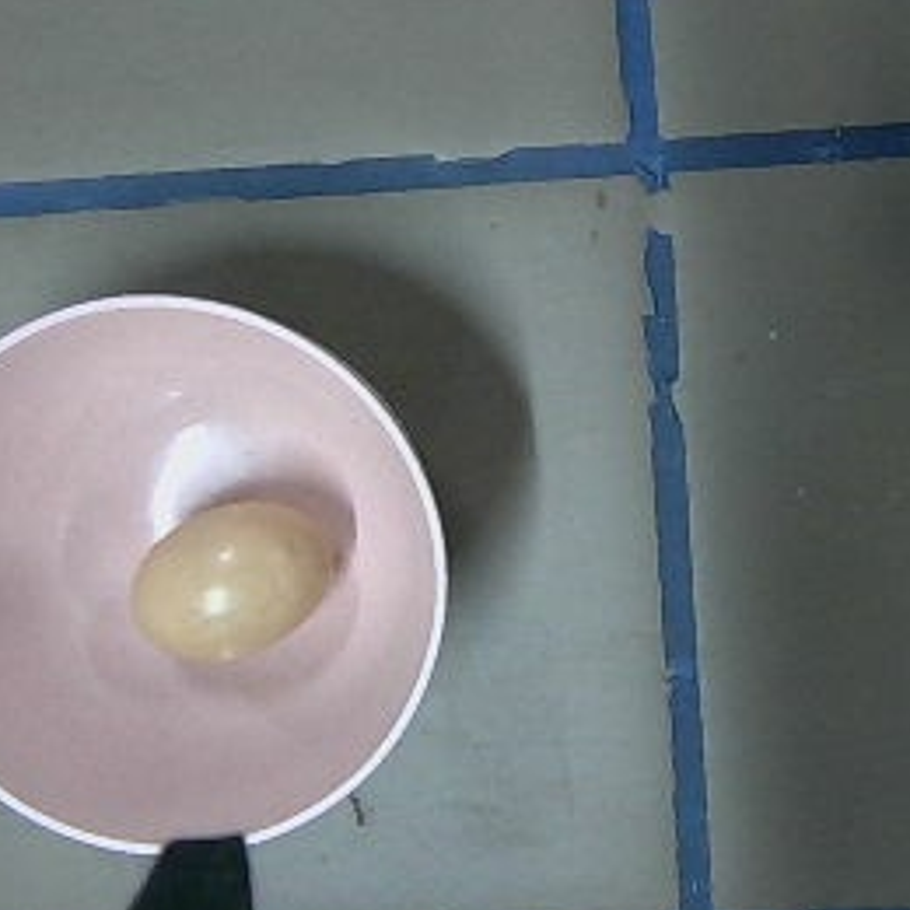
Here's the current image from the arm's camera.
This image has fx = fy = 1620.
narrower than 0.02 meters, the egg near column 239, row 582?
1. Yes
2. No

2

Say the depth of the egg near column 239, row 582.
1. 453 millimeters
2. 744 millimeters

1

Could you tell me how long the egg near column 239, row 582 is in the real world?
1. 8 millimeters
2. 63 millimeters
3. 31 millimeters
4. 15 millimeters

2

